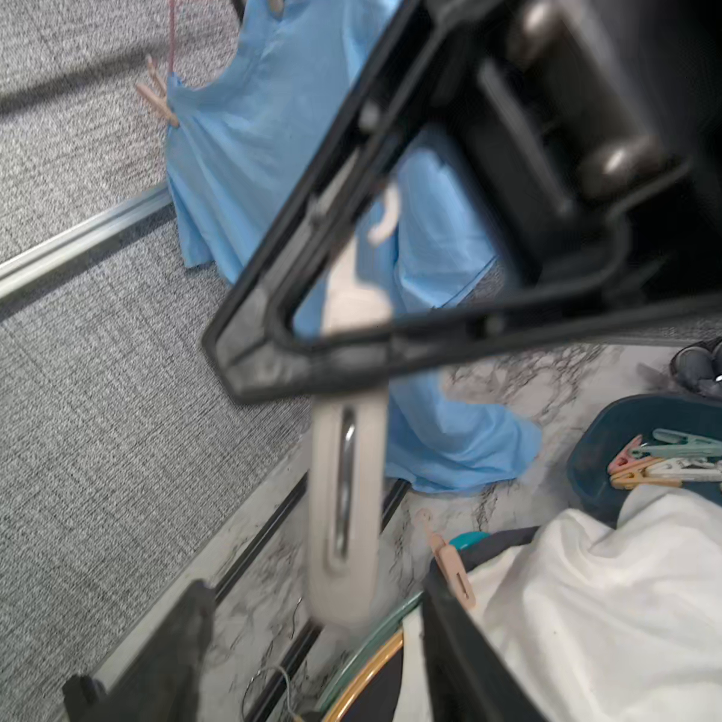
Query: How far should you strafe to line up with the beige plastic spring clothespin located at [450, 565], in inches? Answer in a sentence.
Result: To be in line with the beige plastic spring clothespin located at [450, 565], the fingertips should slide 4 in to the right.
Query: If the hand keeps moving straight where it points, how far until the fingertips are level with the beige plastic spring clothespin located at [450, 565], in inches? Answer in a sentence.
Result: Counting only the direction the gripper points, the beige plastic spring clothespin located at [450, 565] is ahead of the jaw tips by 6 in.
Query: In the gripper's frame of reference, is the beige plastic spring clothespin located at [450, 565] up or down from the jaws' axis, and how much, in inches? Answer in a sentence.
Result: The up/down move of the end effector in its own frame that lines it up with the beige plastic spring clothespin located at [450, 565] is 7 in down.
